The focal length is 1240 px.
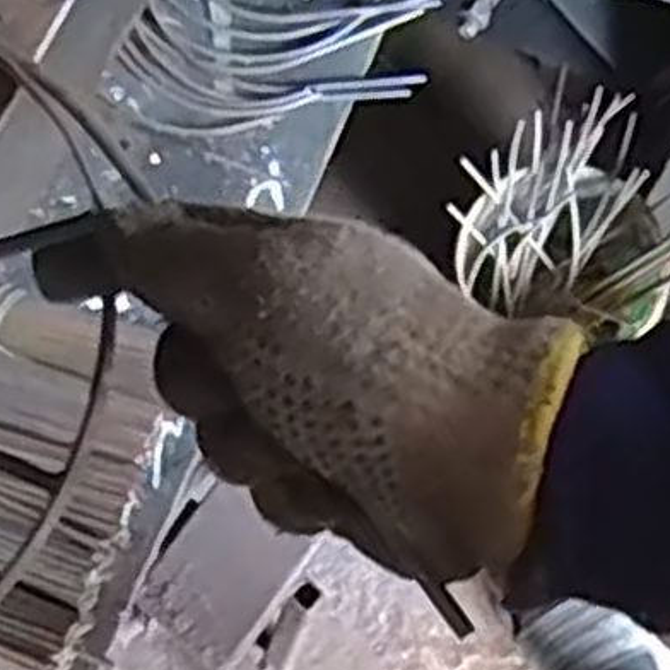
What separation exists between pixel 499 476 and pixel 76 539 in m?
0.607

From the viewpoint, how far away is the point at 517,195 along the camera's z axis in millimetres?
1137

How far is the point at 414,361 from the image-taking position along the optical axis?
28.5cm

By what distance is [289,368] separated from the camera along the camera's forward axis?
0.288 m

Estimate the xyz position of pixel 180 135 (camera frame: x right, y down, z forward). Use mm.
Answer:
(-119, -154, 951)

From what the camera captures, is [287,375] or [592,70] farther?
[592,70]

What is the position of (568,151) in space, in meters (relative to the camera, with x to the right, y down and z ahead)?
(0.216, -0.170, 1.135)

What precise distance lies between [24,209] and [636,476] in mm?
738

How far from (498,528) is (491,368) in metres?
0.038

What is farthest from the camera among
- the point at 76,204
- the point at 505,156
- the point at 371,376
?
the point at 505,156

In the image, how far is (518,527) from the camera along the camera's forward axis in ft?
0.956

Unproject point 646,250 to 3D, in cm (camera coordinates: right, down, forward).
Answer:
(29.0, -7.9, 114.8)

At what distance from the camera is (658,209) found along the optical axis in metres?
1.131

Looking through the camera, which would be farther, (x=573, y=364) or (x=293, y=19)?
(x=293, y=19)

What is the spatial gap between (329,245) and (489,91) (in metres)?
1.065

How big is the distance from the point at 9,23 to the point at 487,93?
39.45 inches

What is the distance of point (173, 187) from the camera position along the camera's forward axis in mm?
945

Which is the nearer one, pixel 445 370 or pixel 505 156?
pixel 445 370

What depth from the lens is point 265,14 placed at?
96.9 centimetres

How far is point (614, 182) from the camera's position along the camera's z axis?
1140 mm

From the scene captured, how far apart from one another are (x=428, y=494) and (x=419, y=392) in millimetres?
26

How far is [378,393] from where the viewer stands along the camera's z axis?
282mm

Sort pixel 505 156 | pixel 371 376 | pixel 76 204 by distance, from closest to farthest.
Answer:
pixel 371 376 < pixel 76 204 < pixel 505 156
